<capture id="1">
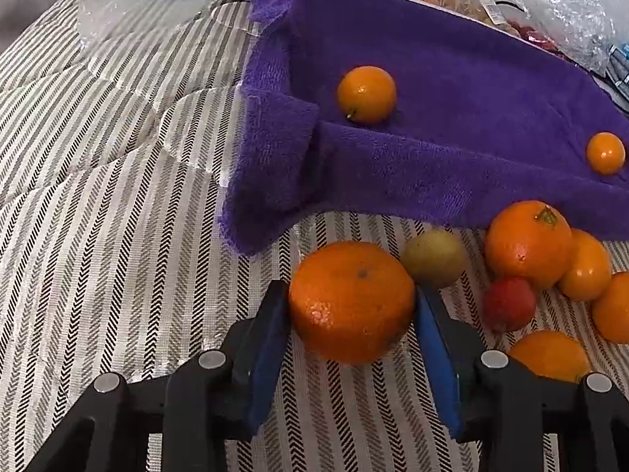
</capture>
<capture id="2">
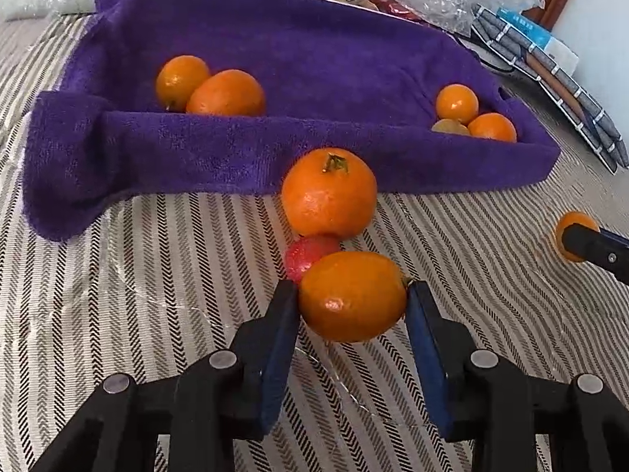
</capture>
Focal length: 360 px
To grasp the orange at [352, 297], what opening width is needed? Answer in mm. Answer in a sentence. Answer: My estimate is 34 mm.
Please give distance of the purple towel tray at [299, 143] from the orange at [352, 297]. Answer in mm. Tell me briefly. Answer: 80 mm or so.
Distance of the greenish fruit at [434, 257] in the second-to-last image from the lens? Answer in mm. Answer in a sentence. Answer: The depth is 134 mm.
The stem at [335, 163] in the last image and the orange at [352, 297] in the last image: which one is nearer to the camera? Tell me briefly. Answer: The orange, by the look of it.
